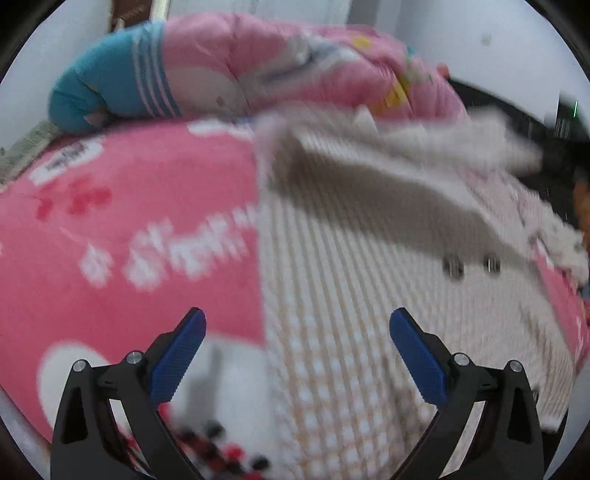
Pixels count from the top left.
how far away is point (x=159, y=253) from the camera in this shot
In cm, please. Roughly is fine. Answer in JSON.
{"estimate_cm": 18}
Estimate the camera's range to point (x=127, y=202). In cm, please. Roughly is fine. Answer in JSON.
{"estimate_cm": 23}
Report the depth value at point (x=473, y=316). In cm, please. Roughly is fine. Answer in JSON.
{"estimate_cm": 15}
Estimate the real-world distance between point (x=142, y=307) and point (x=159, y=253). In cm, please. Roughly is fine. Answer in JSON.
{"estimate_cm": 6}
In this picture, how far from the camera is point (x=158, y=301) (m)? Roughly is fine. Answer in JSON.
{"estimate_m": 0.15}
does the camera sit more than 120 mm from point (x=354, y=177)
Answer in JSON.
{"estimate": true}
